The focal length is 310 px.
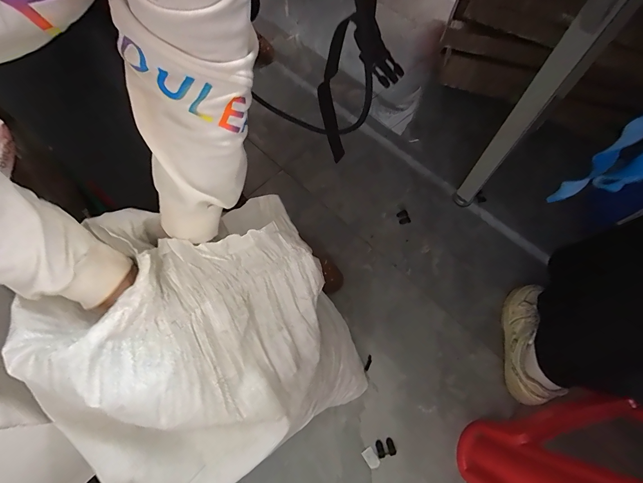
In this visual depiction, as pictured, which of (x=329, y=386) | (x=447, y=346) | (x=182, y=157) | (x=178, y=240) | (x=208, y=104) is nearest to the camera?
(x=208, y=104)

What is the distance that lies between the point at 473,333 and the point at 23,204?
0.783m

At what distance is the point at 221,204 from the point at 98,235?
0.161m

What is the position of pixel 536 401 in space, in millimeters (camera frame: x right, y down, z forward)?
(417, 310, 603)

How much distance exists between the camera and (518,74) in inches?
31.88

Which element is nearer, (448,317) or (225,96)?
(225,96)

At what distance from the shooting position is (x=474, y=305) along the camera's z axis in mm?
726

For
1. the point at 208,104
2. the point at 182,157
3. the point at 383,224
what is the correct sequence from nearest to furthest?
the point at 208,104
the point at 182,157
the point at 383,224

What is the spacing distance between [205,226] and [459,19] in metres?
0.960

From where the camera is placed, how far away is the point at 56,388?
0.914ft

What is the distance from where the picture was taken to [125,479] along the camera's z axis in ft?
1.120

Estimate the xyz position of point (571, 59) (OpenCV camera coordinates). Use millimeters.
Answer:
(379, -276, 472)

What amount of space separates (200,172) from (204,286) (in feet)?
0.443

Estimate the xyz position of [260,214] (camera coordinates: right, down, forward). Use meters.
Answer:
(-0.074, -0.033, 0.379)

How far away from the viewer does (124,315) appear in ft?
0.962

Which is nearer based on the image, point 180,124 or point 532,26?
point 180,124

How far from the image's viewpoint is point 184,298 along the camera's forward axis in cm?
35.2

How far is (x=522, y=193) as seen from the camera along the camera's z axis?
1.009 meters

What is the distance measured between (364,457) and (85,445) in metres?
0.487

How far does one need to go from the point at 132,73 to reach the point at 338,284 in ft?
1.907

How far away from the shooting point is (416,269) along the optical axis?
76.5 centimetres

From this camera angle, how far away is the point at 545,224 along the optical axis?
37.95 inches

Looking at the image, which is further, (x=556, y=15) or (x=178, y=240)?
(x=556, y=15)
